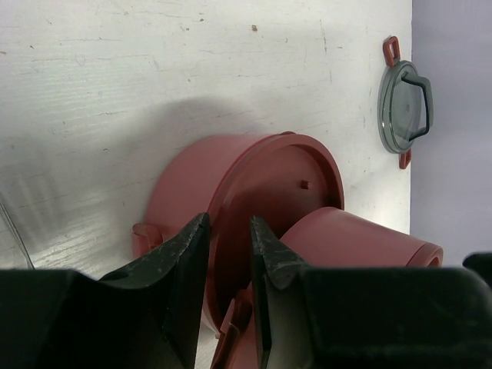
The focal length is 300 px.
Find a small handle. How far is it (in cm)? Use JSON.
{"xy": [392, 57], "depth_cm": 43.7}
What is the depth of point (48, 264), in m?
0.17
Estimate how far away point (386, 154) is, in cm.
47.8
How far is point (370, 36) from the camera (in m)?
0.40
